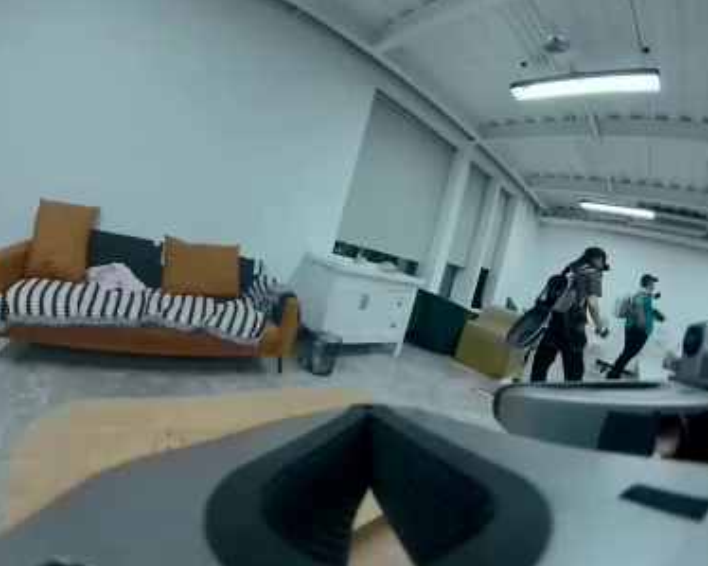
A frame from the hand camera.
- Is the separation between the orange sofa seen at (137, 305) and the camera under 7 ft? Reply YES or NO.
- YES
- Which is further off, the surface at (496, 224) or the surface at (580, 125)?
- The surface at (496, 224)
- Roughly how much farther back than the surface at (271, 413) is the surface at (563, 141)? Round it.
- ~7 ft
